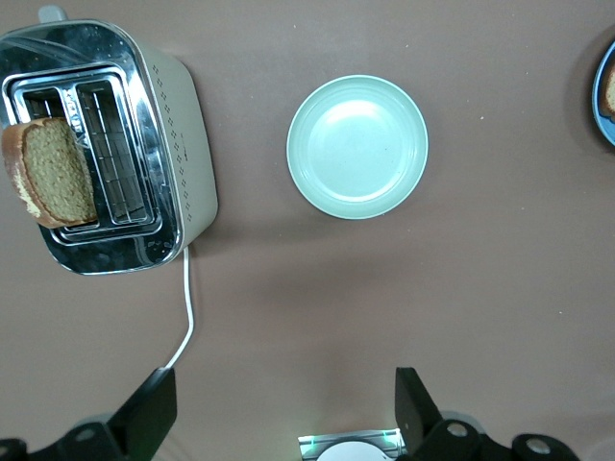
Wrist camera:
What's the mint-green plate at (357, 133)'s width?
Around 19.7 cm.
How far back from the lens is the toaster?
Around 35.4 cm.
distance camera the mint-green plate at (357, 133)
Around 53.4 cm.
